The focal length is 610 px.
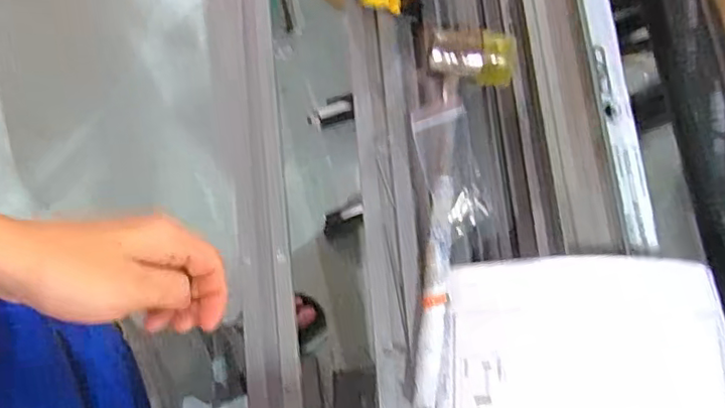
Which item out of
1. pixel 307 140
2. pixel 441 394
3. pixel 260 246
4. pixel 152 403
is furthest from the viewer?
pixel 307 140

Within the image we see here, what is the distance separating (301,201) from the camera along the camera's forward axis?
4.866ft

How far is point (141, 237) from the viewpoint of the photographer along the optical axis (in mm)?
354

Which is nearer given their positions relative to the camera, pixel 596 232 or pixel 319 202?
pixel 596 232

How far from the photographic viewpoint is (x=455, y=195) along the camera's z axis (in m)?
0.432

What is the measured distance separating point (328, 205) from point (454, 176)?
103.8cm

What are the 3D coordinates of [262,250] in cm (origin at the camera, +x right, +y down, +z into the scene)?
(-7.5, 3.5, 45.8)

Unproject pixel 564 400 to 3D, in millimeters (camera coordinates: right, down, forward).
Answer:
(125, 121, 375)

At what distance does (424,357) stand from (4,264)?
256 millimetres

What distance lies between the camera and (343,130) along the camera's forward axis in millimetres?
1411

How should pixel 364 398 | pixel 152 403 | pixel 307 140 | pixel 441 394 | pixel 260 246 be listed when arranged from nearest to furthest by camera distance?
pixel 441 394, pixel 260 246, pixel 152 403, pixel 364 398, pixel 307 140

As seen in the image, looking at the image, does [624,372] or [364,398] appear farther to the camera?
[364,398]

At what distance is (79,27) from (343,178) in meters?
0.810

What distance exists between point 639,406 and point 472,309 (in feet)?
0.380

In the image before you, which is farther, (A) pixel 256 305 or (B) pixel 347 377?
(B) pixel 347 377

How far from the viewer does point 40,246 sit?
33.2 cm

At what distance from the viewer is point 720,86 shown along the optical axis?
0.410 m

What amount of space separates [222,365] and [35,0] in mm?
1141

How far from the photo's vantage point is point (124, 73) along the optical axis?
1543mm

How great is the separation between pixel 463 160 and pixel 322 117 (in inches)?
37.22

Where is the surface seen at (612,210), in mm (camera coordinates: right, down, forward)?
(174, 4, 425)

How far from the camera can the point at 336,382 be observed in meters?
1.226

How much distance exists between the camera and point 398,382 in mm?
434
